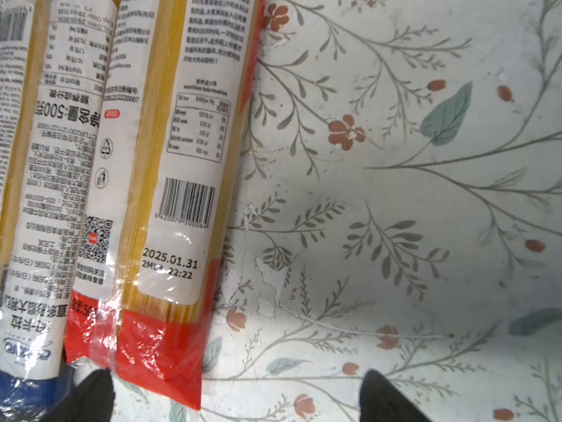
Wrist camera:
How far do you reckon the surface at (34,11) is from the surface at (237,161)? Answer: 14.7 cm
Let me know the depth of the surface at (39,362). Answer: 14.3 cm
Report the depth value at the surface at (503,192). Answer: 16.2 cm
